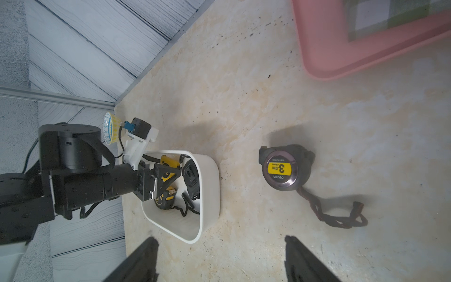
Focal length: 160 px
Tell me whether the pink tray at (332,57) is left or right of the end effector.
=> Looks like right.
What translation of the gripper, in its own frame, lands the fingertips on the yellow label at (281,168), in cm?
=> Move 7.7 cm right, 2.8 cm down and 11.7 cm forward.
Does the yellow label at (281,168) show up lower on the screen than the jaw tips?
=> No.
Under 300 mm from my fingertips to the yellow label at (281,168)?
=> Yes
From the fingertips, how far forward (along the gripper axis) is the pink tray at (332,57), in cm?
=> It's 16.7 cm.
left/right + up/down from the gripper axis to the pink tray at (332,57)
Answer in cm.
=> To center the pink tray at (332,57) on the tool axis, the gripper moves 13.8 cm right and 9.6 cm up.
